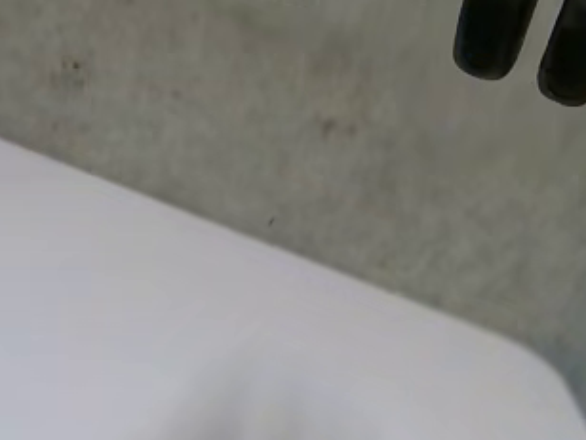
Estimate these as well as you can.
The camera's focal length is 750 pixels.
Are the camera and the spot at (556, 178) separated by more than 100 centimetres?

Nope

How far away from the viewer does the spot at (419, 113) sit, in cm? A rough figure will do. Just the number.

58

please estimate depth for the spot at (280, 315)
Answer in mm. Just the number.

489

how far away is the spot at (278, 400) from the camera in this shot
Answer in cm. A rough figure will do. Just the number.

39

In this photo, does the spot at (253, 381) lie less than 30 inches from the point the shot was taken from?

Yep

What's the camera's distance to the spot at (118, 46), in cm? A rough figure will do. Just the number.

58

